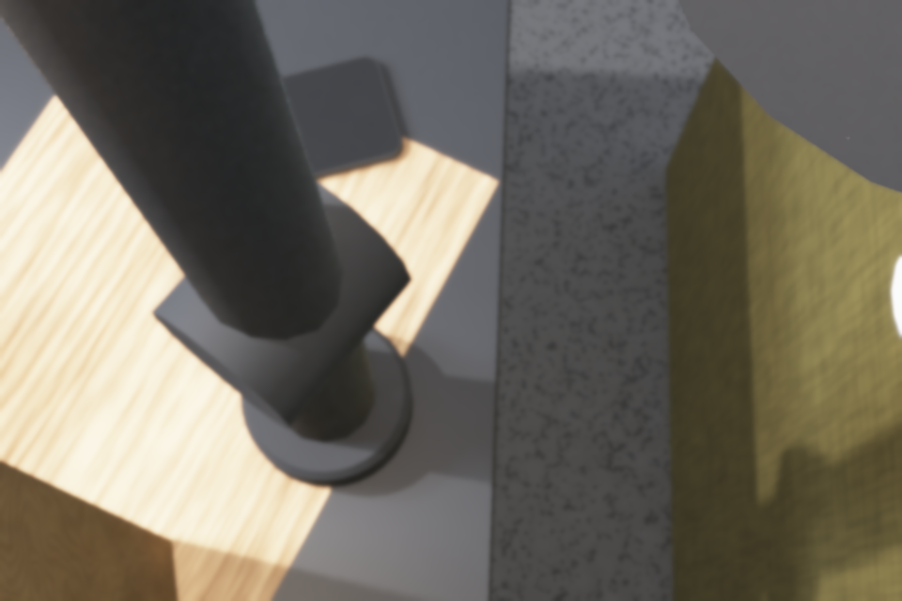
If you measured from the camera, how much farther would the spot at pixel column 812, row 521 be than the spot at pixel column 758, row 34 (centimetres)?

64.8 cm

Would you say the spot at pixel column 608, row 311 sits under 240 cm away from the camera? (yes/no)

yes

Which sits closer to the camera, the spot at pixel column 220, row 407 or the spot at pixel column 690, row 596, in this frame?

the spot at pixel column 220, row 407

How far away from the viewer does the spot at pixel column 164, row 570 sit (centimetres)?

59.0 cm

